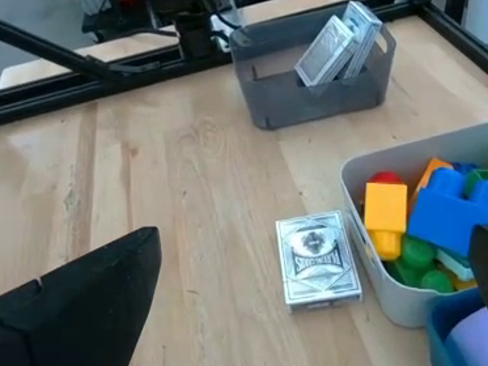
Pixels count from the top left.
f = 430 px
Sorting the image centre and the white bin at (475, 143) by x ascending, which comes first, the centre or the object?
the centre
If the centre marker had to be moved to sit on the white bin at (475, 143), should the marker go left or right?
right
